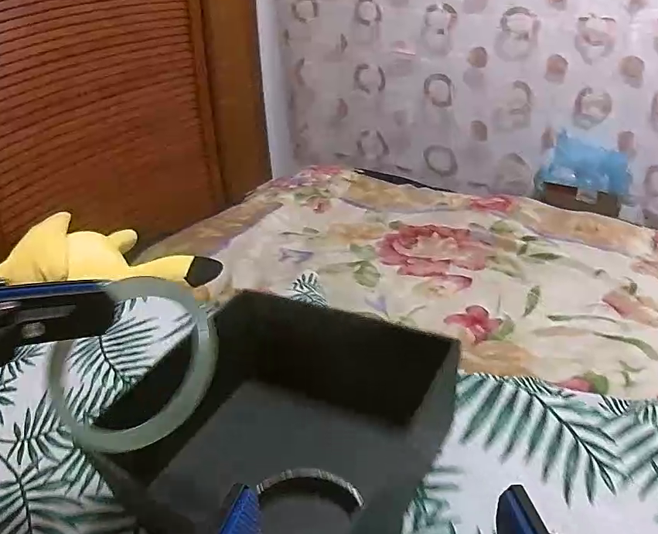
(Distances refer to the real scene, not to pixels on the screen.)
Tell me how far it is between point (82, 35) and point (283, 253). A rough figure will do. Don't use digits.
Seventy-three centimetres.
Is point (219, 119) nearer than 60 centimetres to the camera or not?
No.
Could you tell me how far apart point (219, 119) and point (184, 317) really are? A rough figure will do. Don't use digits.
One hundred fifteen centimetres.
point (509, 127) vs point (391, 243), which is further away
Point (509, 127).
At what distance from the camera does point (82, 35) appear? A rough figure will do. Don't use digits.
Ninety-one centimetres.
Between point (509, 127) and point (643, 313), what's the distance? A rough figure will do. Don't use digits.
One hundred twenty-five centimetres.
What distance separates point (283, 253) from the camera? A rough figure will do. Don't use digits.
One hundred ten centimetres.
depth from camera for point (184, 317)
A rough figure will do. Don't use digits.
Thirty-six centimetres.
